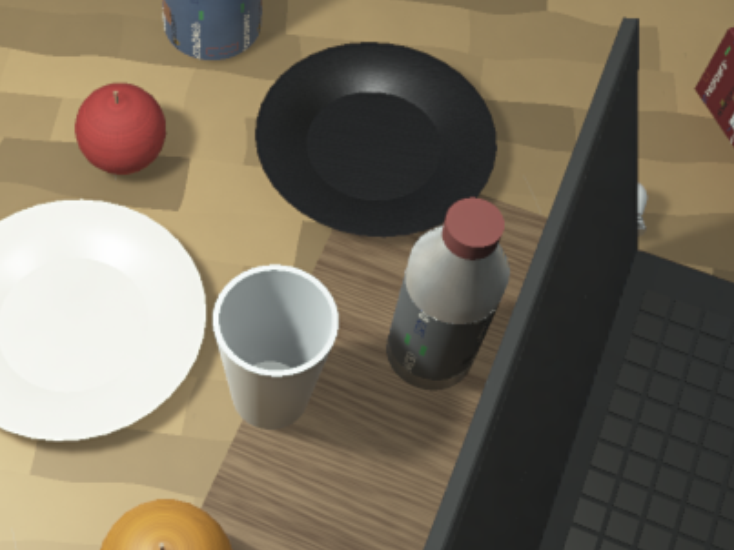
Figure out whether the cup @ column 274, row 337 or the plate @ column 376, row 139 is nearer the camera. cup
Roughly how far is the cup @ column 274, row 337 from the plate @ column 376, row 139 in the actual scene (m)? 0.19
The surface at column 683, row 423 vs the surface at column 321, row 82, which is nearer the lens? surface at column 683, row 423
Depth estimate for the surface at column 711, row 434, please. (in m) 0.70
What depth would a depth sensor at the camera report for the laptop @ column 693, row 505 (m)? 0.68
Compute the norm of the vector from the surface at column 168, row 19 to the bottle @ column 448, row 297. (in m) 0.33
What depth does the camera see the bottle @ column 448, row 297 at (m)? 0.62
